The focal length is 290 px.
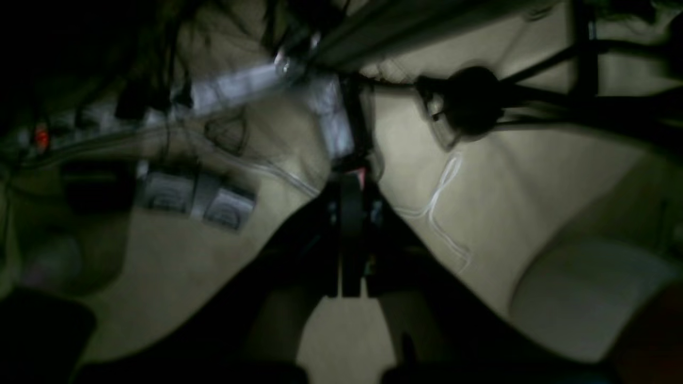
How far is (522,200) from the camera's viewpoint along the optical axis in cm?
31.0

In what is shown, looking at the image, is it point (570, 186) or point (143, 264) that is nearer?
point (143, 264)

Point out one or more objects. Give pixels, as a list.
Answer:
- power strip (194, 195)

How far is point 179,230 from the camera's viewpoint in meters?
0.235

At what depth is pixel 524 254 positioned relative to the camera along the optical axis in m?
0.333

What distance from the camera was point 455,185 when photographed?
28.4 cm

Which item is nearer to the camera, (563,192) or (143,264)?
(143,264)

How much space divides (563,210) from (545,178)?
0.053 metres

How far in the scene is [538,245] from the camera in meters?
0.334

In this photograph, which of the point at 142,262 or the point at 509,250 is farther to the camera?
the point at 509,250

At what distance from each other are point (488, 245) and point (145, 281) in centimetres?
33.0

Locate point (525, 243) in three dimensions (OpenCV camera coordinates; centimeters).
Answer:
(20.1, 5.5, 32.7)

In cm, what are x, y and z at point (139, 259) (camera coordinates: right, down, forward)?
(-16.8, 5.2, 23.3)

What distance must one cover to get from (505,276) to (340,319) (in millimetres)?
198

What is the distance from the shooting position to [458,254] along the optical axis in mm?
307

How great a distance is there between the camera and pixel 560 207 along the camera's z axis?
1.072 ft

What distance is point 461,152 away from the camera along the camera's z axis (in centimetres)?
27.6

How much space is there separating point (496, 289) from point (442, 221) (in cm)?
12.2
